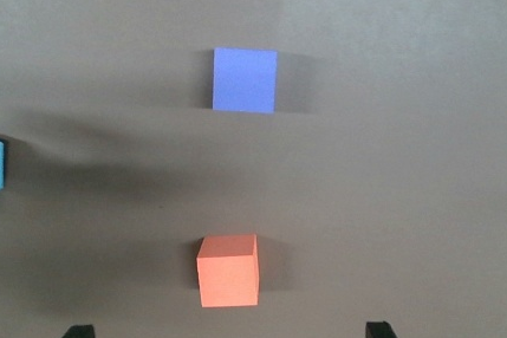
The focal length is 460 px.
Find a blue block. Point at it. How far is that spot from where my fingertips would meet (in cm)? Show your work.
Where the fingertips would meet: at (231, 331), depth ≈ 16.4 cm
Blue block: at (244, 71), depth ≈ 44.0 cm
Forward = object depth - fingertip depth = 44.0 - 16.4 = 27.6 cm
Right of the fingertips ≈ -0.6 cm
Down from the fingertips ≈ -15.0 cm
Total distance = √(forward² + right² + down²) = √(27.6² + (-0.6)² + (-15.0)²) = 31.4 cm
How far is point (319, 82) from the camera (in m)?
0.498
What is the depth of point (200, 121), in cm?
51.4
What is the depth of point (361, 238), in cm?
54.5
